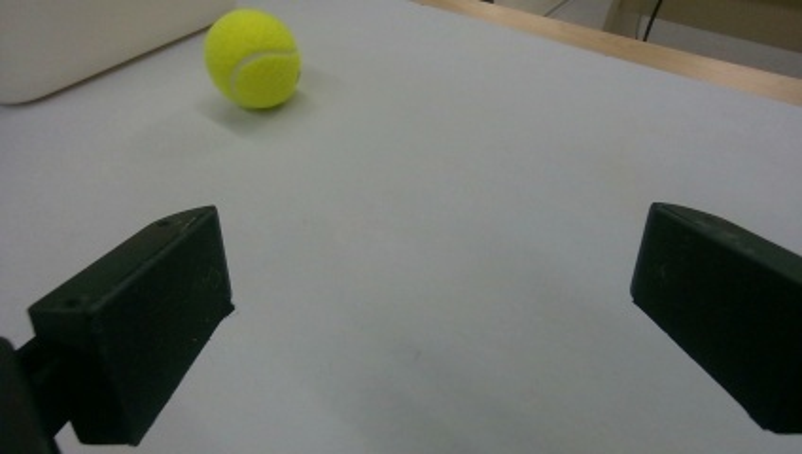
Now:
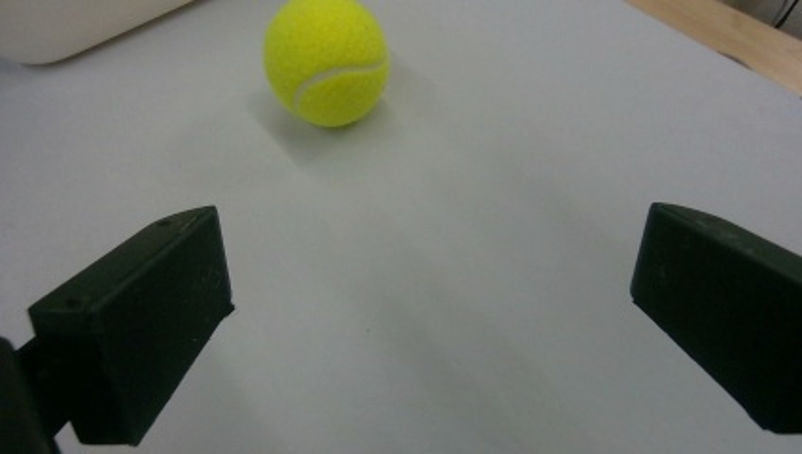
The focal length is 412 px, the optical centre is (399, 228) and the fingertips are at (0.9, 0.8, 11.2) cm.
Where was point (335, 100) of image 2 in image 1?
[261, 78]
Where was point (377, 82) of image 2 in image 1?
[292, 65]
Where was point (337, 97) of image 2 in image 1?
[263, 75]
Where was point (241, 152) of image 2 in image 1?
[192, 136]
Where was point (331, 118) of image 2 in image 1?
[262, 97]
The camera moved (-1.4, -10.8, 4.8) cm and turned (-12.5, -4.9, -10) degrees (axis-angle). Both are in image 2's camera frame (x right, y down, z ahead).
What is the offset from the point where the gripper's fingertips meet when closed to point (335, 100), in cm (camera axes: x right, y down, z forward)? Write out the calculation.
In image 1: (261, 78)
Lens distortion: small
Without the rotation = (261, 78) rotated by (12.5, 4.9, 10) degrees = (324, -51)
Parallax in y = -51 − 100 = -151 px
Pixels from centre = -51 − 228 = -279 px
Depth = (focal length × move down − pixels from centre × move ahead) ÷ parallax = (412 × (-10.8) − (-279) × 4.8) ÷ (-151) = (-4449.6 − (-1339.2)) ÷ (-151) = -3110.4 ÷ (-151) = 20.6 cm
Right of the camera = (x − centre x) × depth ÷ focal length = (335 − 399) × 20.6 ÷ 412 = -3.2 cm
Down from the camera = (y − centre y) × depth ÷ focal length = (100 − 228) × 20.6 ÷ 412 = -6.4 cm
Offset = (right, down, depth) − fingertips = (-3.2, -6.4, 20.6) − (0.9, 0.8, 11.2) = (-4.1, -7.2, 9.4) cm
Between the fingers? no
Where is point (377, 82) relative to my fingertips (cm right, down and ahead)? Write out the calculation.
In image 1: (292, 65)
Lens distortion: small
Without the rotation = (292, 65) rotated by (12.5, 4.9, 10) degrees = (359, -62)
Parallax in y = -62 − 82 = -144 px
Pixels from centre = -62 − 228 = -290 px
Depth = (focal length × move down − pixels from centre × move ahead) ÷ parallax = (412 × (-10.8) − (-290) × 4.8) ÷ (-144) = (-4449.6 − (-1392)) ÷ (-144) = -3057.6 ÷ (-144) = 21.2 cm
Right of the camera = (x − centre x) × depth ÷ focal length = (377 − 399) × 21.2 ÷ 412 = -1.1 cm
Down from the camera = (y − centre y) × depth ÷ focal length = (82 − 228) × 21.2 ÷ 412 = -7.5 cm
Offset = (right, down, depth) − fingertips = (-1.1, -7.5, 21.2) − (0.9, 0.8, 11.2) = (-2.0, -8.3, 10.0) cm
Between the fingers? no
